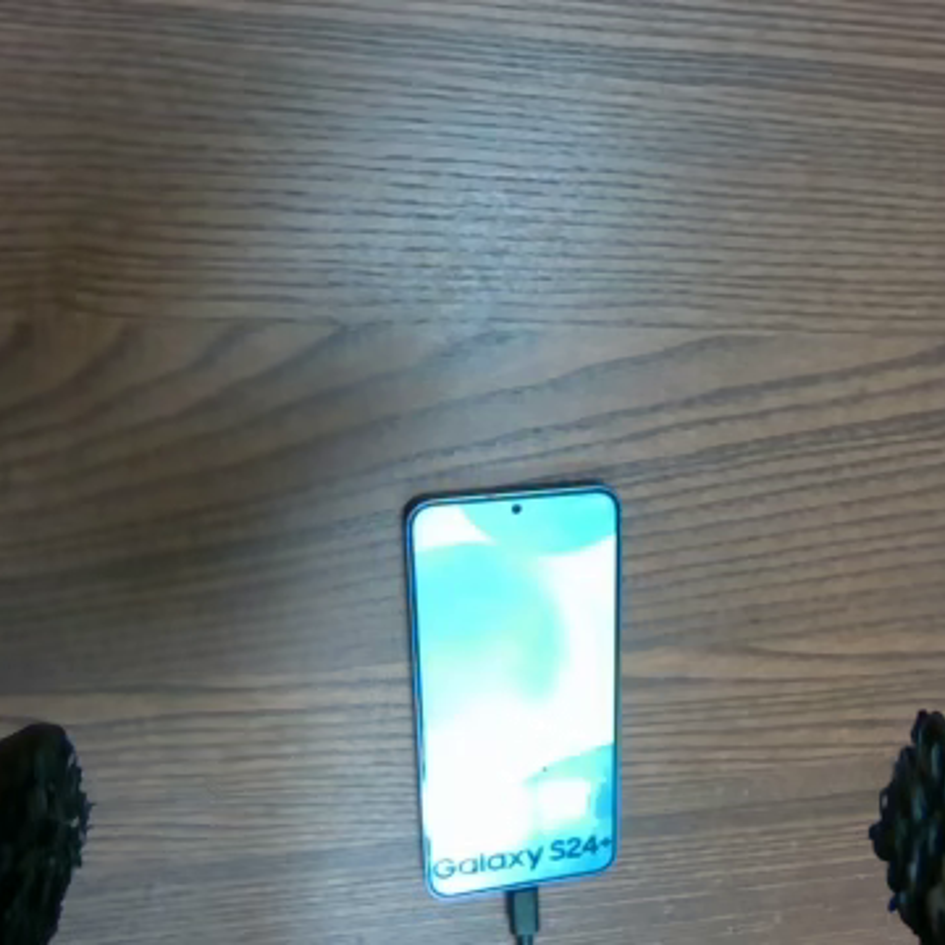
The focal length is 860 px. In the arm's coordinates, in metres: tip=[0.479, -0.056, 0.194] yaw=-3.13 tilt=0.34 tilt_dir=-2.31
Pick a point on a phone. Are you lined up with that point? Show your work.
Phone: at (510, 549)
Spot straight below the gripper: (358, 451)
Offset right in the picture ≈ 0.050 m
Offset up in the picture ≈ -0.035 m
Picture right, in the arm's axes = (cos(yaw), sin(yaw)) = (cos(-3.13), sin(-3.13)) = (-1.000, -0.012)
Picture up, in the arm's axes = (-sin(yaw), cos(yaw)) = (0.012, -1.000)
Move = offset right · picture right + offset up · picture up = 0.050 · (-1.000, -0.012) + (-0.035) · (0.012, -1.000) = (-0.050, 0.034) m
Target = tip + move = (0.479, -0.056) + (-0.050, 0.034) = (0.429, -0.022) m
Length of the move = √((-0.050)² + 0.034²) = 0.060 m
Lined up (within 0.02 m)? 0.060 ≥ 0.02, so no
